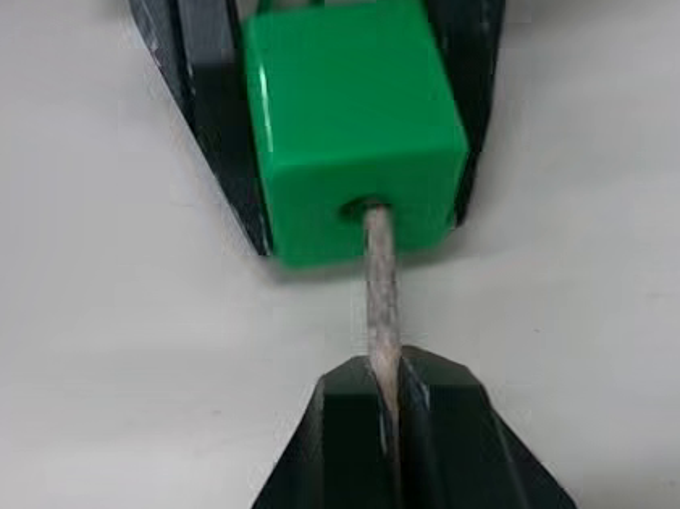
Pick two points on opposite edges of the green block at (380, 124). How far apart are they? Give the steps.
Physical size ≈ 3.0 cm
Endpoints: (257, 144), (457, 113)
Size in pixels = √((457 − 257)² + (144 − 113)²) = 202 px
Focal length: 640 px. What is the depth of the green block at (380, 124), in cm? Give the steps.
Depth = focal length × physical size / size in pixels = 640 × 3.0 / 202 = 9.5 cm
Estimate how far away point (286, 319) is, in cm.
11.6
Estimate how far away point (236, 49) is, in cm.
10.3
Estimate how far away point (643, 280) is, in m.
0.12
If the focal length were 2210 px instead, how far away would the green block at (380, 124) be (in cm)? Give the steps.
Depth = focal length × physical size / size in pixels = 2210 × 3.0 / 202 = 32.8 cm
